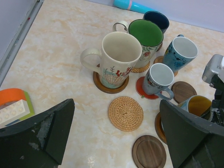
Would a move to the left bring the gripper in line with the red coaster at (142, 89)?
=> no
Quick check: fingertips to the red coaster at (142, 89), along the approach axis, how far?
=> About 20.5 cm, forward only.
